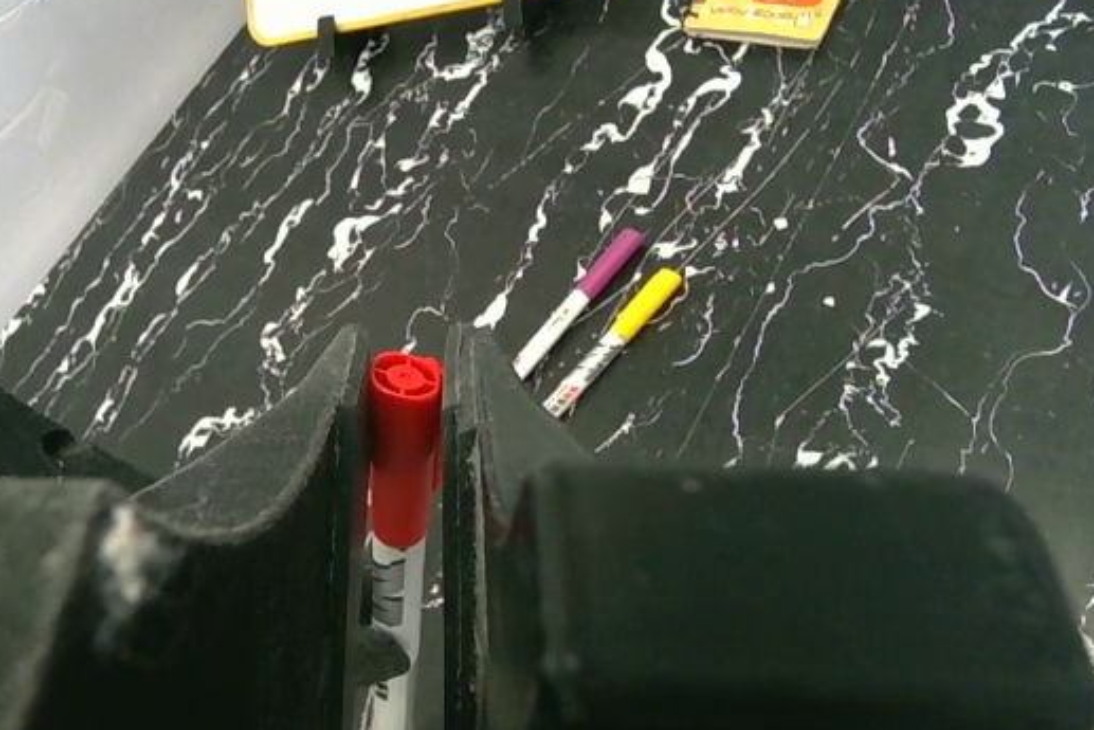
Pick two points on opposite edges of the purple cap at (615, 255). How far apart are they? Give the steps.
Real size ~ 4.1 cm
Edge pixels: (585, 291), (638, 231)
Size in the image = sqrt((638 - 585)**2 + (291 - 231)**2) = 80 px
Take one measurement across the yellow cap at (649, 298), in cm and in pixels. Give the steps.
Real size ~ 4.2 cm
Edge pixels: (617, 334), (676, 271)
Size in the image = sqrt((676 - 617)**2 + (334 - 271)**2) = 86 px
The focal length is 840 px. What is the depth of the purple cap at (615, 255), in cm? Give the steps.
Distance from the camera = focal length * real size / size in the image = 840 * 4.1 / 80 = 43.0 cm
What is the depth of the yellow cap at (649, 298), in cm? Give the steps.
Distance from the camera = focal length * real size / size in the image = 840 * 4.2 / 86 = 41.0 cm
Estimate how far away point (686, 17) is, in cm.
48.9
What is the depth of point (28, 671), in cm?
2.9
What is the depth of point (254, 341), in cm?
51.5
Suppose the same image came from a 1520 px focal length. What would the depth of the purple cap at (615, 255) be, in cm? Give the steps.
Distance from the camera = focal length * real size / size in the image = 1520 * 4.1 / 80 = 77.9 cm
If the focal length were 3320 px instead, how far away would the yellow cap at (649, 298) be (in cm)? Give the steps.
Distance from the camera = focal length * real size / size in the image = 3320 * 4.2 / 86 = 162.1 cm
